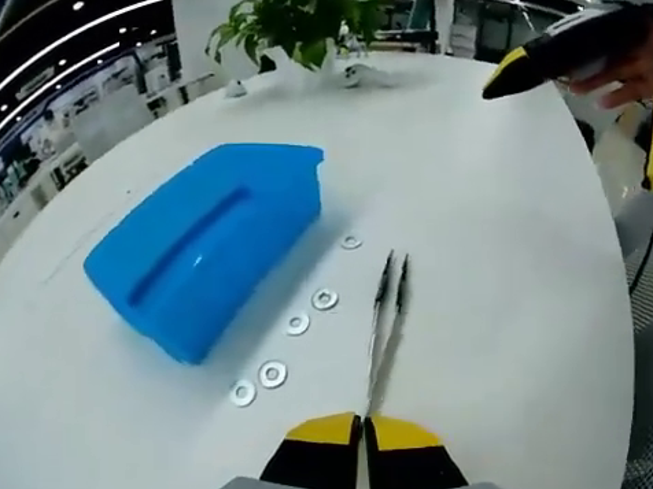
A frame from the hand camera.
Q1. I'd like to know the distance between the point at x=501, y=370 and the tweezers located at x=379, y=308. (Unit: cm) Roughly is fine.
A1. 8 cm

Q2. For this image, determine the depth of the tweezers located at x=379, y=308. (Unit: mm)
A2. 163 mm

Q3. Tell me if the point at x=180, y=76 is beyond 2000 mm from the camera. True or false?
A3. true

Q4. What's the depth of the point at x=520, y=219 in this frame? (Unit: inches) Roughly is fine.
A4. 8 in

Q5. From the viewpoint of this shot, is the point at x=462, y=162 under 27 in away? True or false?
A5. true

